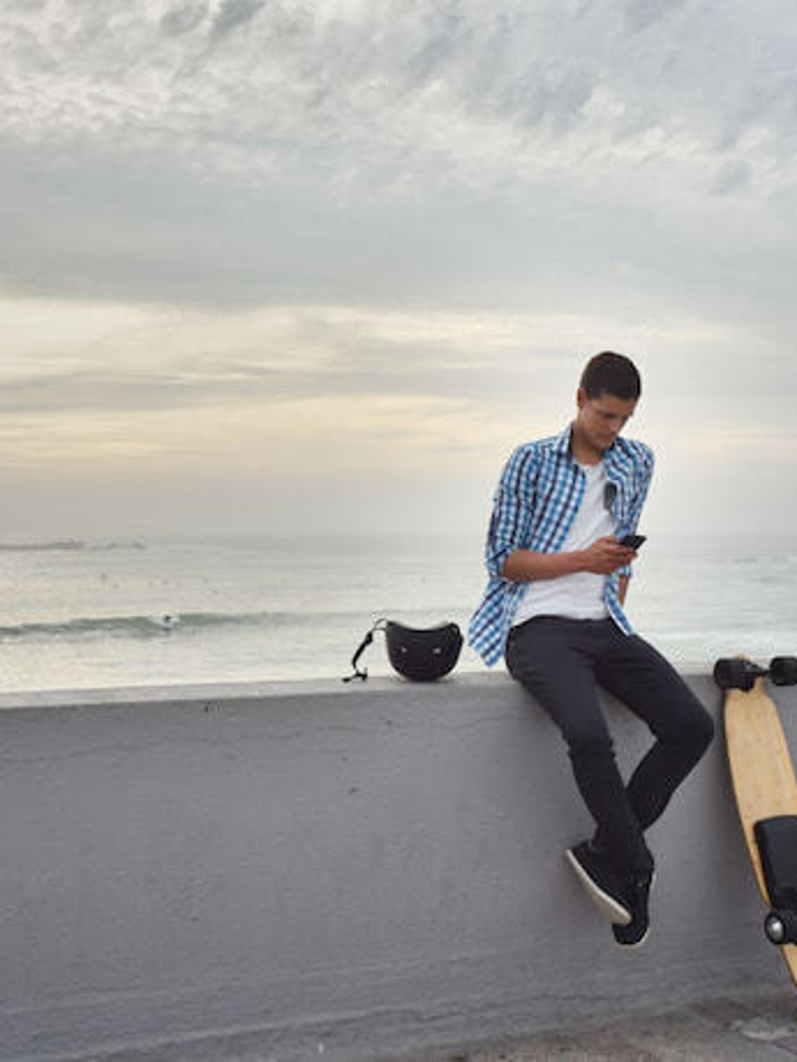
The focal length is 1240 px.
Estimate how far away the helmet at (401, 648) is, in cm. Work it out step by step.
Endpoints: (353, 651), (462, 652)
Actual span ≈ 28.5 cm
Span in pixels = sqrt((462 - 353)^2 + (652 - 651)^2) = 109 px
Depth = focal length * actual span / span in pixels = 1240 * 28.5 / 109 = 324.2 cm
